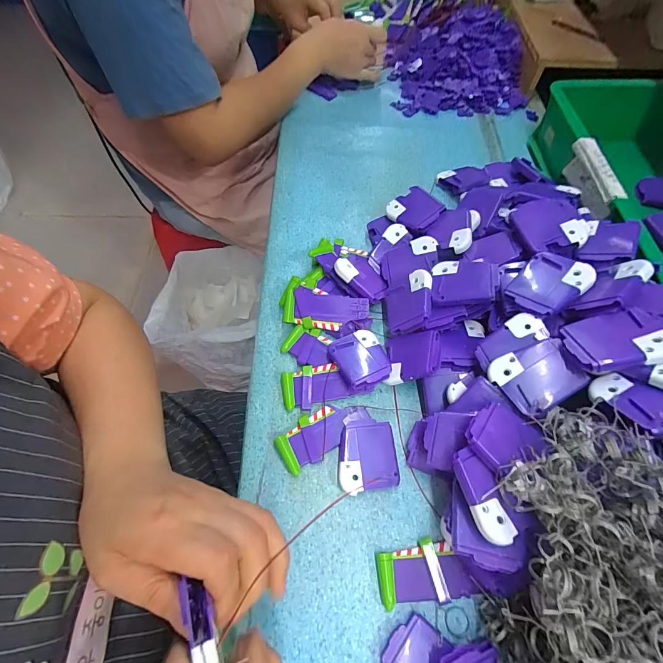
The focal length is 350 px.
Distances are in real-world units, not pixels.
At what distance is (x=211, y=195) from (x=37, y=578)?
26.20 inches

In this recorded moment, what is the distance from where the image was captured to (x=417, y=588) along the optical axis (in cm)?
27.1

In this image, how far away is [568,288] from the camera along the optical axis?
29.8 centimetres

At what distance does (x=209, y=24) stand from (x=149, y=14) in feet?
0.666

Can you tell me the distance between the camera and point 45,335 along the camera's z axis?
0.268 m

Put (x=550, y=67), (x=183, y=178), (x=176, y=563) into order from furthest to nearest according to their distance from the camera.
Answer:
(x=183, y=178)
(x=550, y=67)
(x=176, y=563)

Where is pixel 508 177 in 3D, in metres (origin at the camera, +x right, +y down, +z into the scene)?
(0.240, -0.208, 0.478)

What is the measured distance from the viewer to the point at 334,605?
27.0 cm

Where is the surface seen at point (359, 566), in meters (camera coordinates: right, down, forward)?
(0.023, 0.193, 0.282)

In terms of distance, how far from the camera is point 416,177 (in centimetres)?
50.5

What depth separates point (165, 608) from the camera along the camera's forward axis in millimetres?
186

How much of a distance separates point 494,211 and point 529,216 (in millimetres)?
73

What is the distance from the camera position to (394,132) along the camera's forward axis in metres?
0.551

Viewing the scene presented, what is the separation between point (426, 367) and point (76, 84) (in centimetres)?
73.0

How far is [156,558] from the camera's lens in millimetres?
180

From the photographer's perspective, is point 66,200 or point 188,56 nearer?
point 188,56

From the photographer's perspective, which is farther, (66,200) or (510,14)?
(66,200)

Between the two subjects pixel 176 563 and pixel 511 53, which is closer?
pixel 176 563

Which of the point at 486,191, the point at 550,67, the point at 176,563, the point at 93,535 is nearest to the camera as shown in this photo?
the point at 176,563

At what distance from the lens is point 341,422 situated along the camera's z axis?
33.3cm

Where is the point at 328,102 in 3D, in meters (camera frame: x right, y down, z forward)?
(-0.005, -0.382, 0.592)

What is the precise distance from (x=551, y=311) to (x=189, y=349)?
0.674 metres

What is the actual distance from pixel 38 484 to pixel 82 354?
0.110 metres
